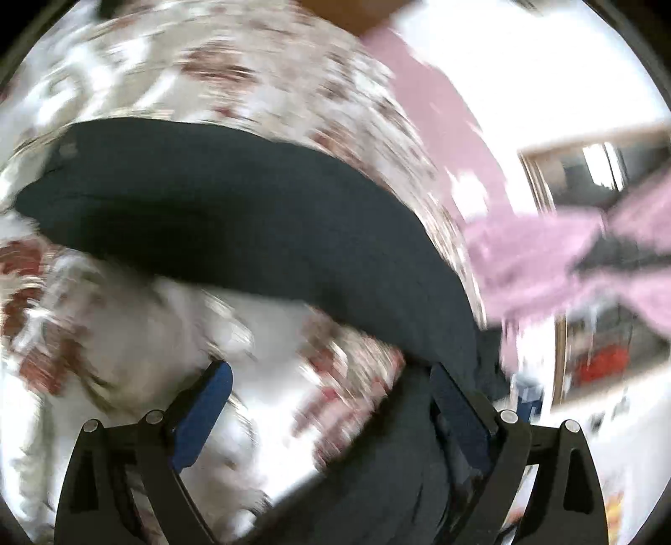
Question: I'd like to know which is nearer the camera: the spot at (380, 421) or the spot at (423, 380).
Answer: The spot at (380, 421) is closest.

Question: Need depth of the spot at (496, 148) from the camera.
Answer: The spot at (496, 148) sits about 83.8 cm away.

Question: Give the range difference of the spot at (432, 135) relative to the spot at (220, 471).
Answer: It's 85.5 cm deeper.

Question: which is nearer, the spot at (389, 145) or the spot at (261, 417)
Answer: The nearer one is the spot at (261, 417).

Question: Using depth, how far is the spot at (496, 148) from the spot at (380, 421)?
Answer: They're about 120.9 cm apart.

